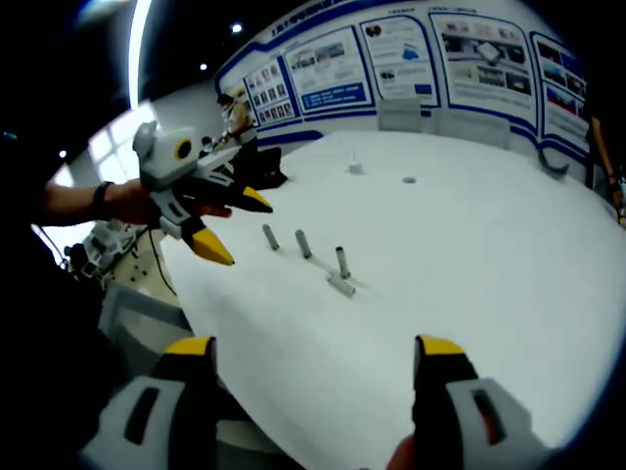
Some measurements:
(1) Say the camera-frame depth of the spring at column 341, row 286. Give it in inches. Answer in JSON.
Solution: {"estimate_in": 11.9}
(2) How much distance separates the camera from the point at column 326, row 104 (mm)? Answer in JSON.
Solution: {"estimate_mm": 2223}
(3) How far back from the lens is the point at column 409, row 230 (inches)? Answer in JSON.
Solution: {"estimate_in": 14.1}
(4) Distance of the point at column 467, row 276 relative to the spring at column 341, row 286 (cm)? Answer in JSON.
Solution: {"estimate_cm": 19.8}
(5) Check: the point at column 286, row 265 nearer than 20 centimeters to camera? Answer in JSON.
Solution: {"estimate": false}
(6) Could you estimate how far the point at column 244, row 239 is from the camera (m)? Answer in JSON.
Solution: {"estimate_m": 0.479}
